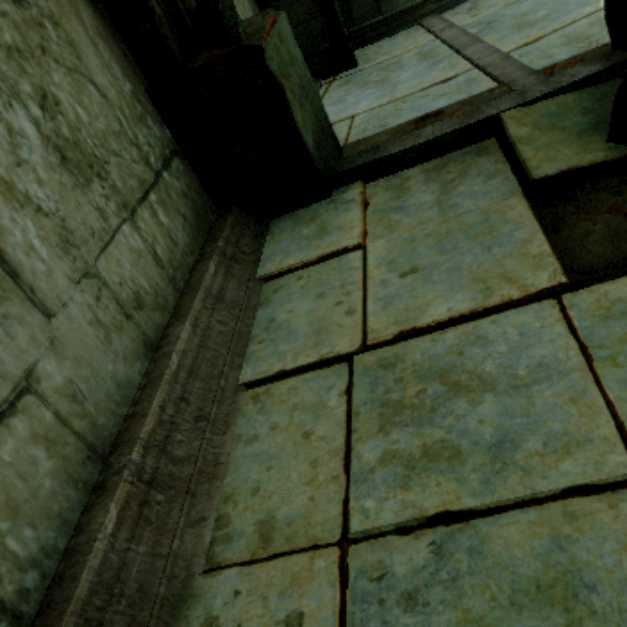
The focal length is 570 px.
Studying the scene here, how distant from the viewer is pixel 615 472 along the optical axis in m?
1.39

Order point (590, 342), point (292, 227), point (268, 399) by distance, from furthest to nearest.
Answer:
point (292, 227) → point (268, 399) → point (590, 342)

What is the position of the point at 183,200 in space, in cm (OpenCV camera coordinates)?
(-69, -61, 319)

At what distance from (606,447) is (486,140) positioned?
90.5 inches

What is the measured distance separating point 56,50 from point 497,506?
8.14 ft

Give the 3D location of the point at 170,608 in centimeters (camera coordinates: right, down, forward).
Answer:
(-40, 85, 165)

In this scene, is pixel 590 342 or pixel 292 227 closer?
pixel 590 342

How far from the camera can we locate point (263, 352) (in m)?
2.50

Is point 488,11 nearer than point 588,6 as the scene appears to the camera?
No

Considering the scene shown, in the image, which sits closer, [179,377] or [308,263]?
[179,377]

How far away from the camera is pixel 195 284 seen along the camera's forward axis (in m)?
2.86

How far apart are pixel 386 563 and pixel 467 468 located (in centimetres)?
34

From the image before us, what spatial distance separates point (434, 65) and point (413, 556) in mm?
4707

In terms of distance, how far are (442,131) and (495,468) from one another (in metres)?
2.35

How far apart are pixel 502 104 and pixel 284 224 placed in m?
1.44

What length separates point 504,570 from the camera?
134 cm

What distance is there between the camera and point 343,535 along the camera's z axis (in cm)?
162

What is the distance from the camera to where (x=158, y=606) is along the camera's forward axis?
1.63 meters

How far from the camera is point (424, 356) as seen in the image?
6.69ft

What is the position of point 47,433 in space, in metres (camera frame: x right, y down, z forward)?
(-0.82, 0.38, 1.84)

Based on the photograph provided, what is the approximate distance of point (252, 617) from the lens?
1519mm

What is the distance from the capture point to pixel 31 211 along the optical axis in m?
2.08

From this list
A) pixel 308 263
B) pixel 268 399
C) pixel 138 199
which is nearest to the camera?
pixel 268 399
